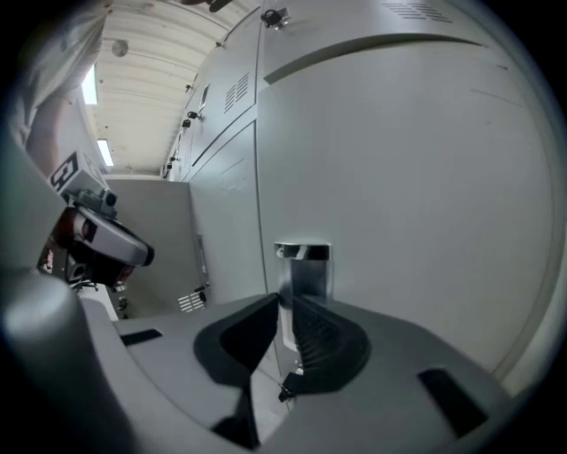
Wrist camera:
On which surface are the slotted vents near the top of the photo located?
The slotted vents are on the upper parts of the pale cabinets.

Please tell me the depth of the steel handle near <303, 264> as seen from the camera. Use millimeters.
110 millimetres

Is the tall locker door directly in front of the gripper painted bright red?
No, the door in front of the gripper is not red but a pale grey or off-white colour.

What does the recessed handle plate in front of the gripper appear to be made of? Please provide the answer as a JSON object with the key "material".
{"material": "metal"}

